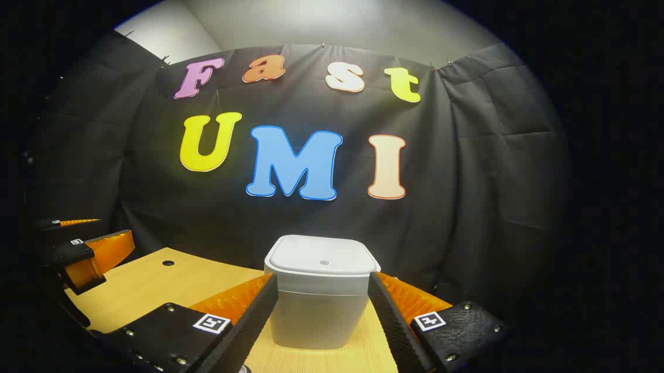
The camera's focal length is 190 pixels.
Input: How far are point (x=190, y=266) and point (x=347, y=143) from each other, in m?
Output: 0.868 metres
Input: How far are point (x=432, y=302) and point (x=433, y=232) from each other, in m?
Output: 0.822 metres
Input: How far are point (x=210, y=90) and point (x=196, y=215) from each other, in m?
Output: 0.667 metres
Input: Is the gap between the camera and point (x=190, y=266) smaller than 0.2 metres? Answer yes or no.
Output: No
